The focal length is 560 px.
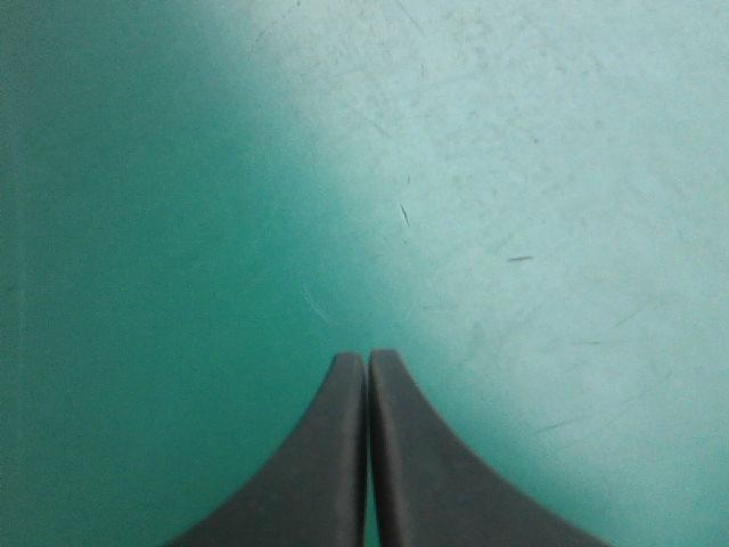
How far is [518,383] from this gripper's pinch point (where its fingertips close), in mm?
96

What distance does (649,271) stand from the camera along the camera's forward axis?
0.199 m

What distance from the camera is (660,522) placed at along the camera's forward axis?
177 millimetres

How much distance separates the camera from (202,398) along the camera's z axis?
0.719 ft

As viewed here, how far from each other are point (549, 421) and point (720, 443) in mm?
52

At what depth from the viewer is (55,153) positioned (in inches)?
10.56

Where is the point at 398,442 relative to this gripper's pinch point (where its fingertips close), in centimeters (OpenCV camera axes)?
(0.4, -0.3, -3.9)

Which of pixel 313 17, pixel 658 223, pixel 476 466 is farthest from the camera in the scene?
pixel 313 17

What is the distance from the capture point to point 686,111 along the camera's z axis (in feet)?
0.693

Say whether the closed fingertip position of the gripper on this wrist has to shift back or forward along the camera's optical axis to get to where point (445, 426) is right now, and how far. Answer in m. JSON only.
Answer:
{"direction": "back", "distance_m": 0.034}

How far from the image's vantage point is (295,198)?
0.771ft

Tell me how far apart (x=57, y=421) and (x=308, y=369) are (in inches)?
4.18

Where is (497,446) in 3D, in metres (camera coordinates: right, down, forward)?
(0.047, 0.068, 0.193)

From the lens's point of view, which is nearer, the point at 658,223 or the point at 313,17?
the point at 658,223

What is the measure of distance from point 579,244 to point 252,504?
0.170m

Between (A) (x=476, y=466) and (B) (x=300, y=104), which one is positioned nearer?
(A) (x=476, y=466)

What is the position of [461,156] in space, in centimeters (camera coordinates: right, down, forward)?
(4.1, -3.6, 22.5)

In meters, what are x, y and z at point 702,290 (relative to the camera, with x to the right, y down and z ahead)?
(0.116, 0.015, 0.194)

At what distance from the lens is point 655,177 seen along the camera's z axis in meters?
0.207

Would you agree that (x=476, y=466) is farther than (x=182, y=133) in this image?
No

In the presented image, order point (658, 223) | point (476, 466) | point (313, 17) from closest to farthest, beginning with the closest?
1. point (476, 466)
2. point (658, 223)
3. point (313, 17)

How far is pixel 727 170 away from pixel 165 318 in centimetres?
22.0

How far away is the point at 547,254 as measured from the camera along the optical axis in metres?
0.208

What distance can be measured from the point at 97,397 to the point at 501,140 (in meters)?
0.192

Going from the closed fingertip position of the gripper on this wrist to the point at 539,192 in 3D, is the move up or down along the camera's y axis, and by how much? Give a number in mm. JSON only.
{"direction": "up", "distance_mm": 52}

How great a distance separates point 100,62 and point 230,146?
88 mm

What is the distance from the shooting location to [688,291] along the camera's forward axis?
194mm
